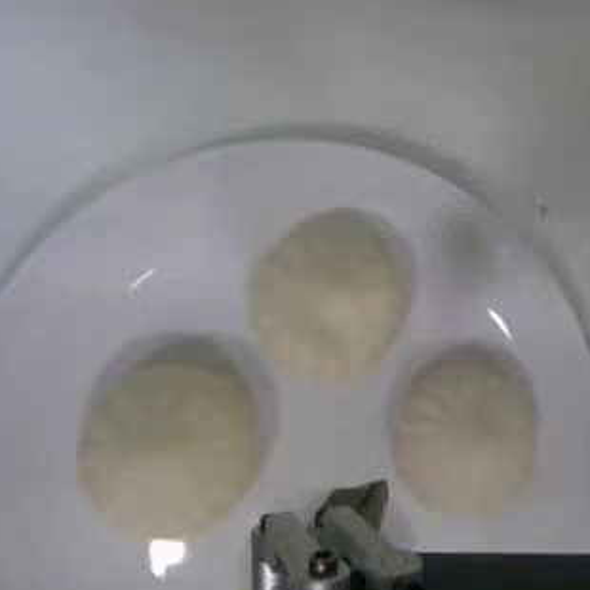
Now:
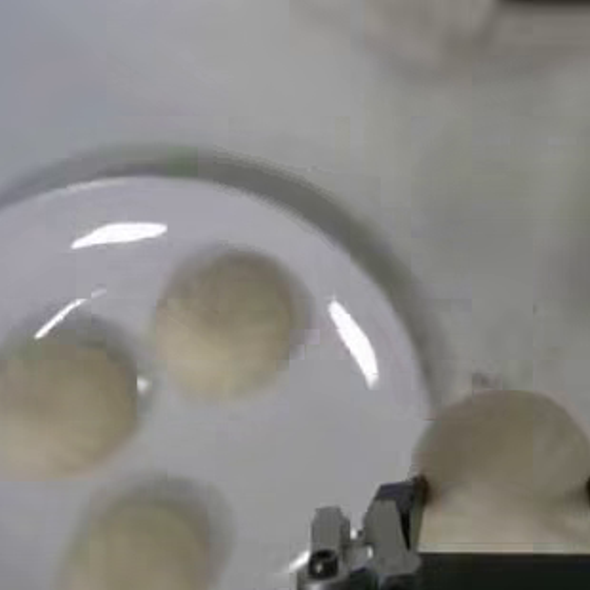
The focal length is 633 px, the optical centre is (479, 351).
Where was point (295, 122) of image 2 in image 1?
[323, 65]
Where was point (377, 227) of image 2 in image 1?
[443, 150]
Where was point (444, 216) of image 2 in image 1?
[505, 119]
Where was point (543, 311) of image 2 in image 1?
out of view
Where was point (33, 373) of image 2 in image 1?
[145, 404]
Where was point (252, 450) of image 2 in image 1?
[399, 427]
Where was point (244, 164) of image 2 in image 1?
[285, 124]
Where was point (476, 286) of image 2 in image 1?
[562, 183]
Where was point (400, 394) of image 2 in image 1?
[536, 311]
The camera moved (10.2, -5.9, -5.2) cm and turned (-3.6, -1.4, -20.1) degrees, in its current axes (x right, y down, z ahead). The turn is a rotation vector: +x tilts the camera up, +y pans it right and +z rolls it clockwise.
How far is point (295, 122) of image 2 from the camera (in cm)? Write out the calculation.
Match in image 1: (323, 65)
Lens distortion: small
Without the rotation = (323, 65) rotated by (3.6, 1.4, 20.1) degrees = (452, -18)
Disparity in x = 452 - 295 = 157 px
Pixels from centre = 452 - 479 = -27 px
Depth = (focal length * move right - pixels from centre * move ahead) / disparity = (633 * 10.2 - (-27) * (-5.2)) / 157 = (6456.6 - 140.4) / 157 = 6316.2 / 157 = 40.2 cm
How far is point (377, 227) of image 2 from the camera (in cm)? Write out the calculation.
Match in image 1: (443, 150)
Lens distortion: small
Without the rotation = (443, 150) rotated by (3.6, 1.4, 20.1) degrees = (537, 109)
Disparity in x = 537 - 377 = 160 px
Pixels from centre = 537 - 479 = 58 px
Depth = (focal length * move right - pixels from centre * move ahead) / disparity = (633 * 10.2 - 58 * (-5.2)) / 160 = (6456.6 - (-301.6)) / 160 = 6758.2 / 160 = 42.2 cm
